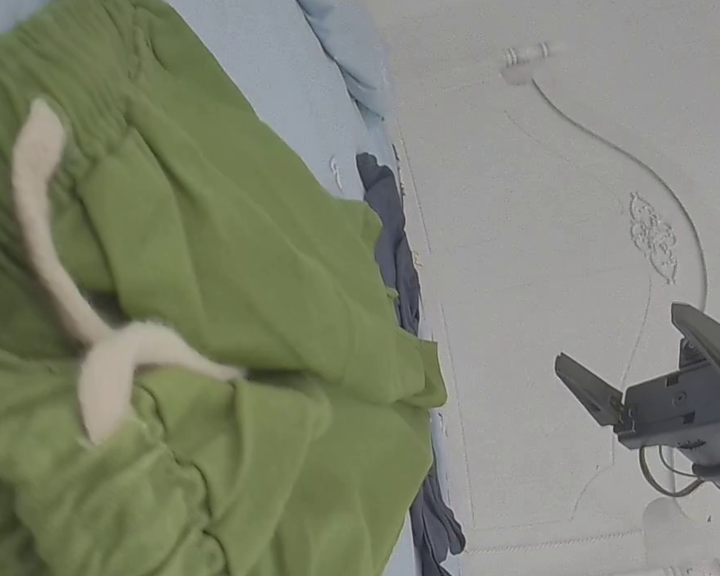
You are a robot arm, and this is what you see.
| nearer item, the spot at pixel (614, 247) vs the spot at pixel (245, 333) | the spot at pixel (245, 333) |
| the spot at pixel (607, 311) z-depth | 85.9 cm |
| the spot at pixel (595, 111) range from camera | 109.4 cm |
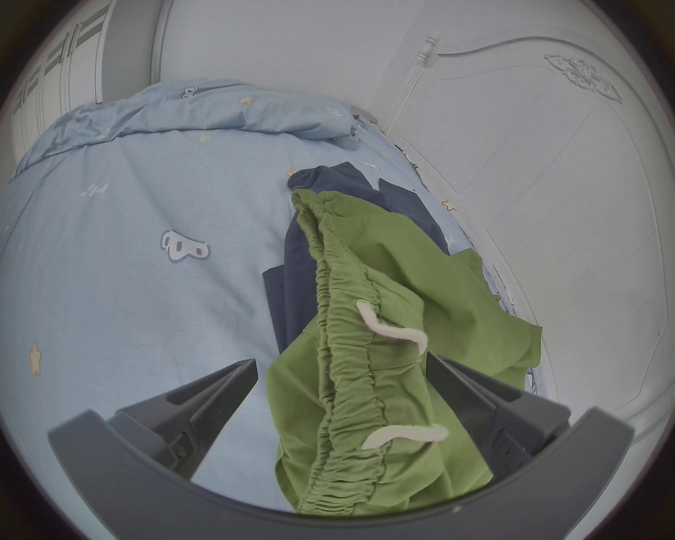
| nearer item, the spot at pixel (291, 351) vs the spot at pixel (211, 228) | the spot at pixel (291, 351) |
| the spot at pixel (333, 282) z-depth | 10.3 cm |
| the spot at pixel (249, 198) range from camera | 20.5 cm |
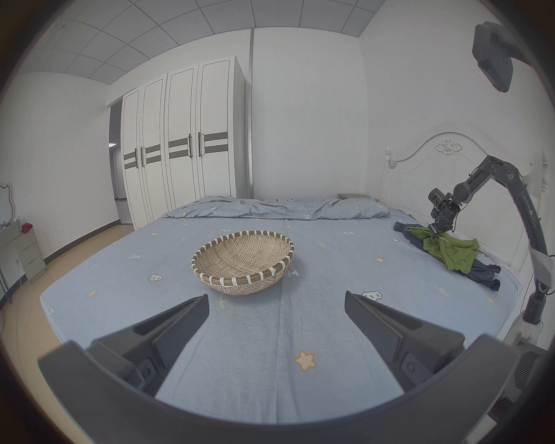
| nearer item, the spot at pixel (264, 330) vs the spot at pixel (247, 289) | the spot at pixel (264, 330) |
| the spot at pixel (338, 175) z-depth | 183.4 cm |
| the spot at pixel (336, 225) range from camera | 78.9 cm |
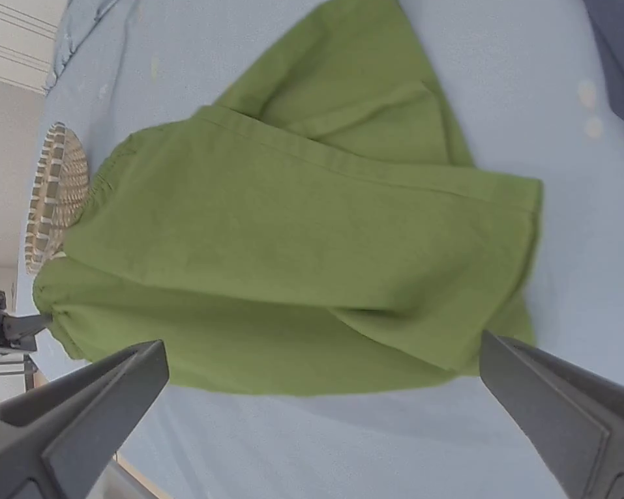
| nearer item, the spot at pixel (40, 83) vs the spot at pixel (489, 56) | the spot at pixel (489, 56) |
| the spot at pixel (153, 188) z-depth | 27.5 cm |
| the spot at pixel (596, 334) range from camera | 13.3 cm |
